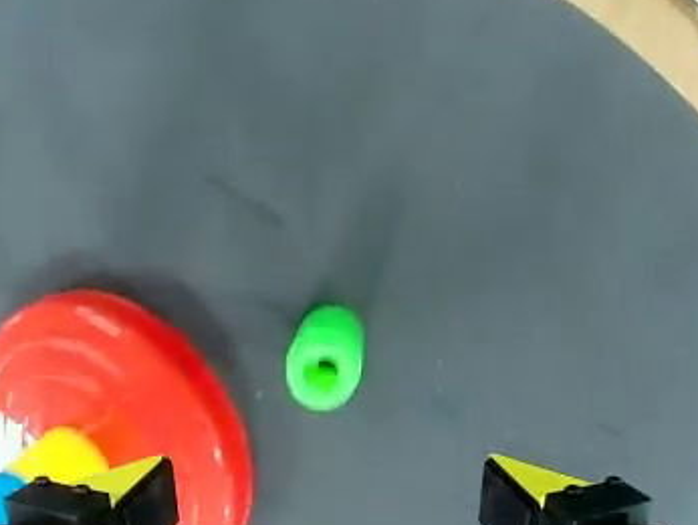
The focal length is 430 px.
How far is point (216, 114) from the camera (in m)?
0.171
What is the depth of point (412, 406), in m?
0.184
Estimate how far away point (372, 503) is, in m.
0.190
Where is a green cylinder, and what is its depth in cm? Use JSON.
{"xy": [323, 358], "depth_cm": 13.3}
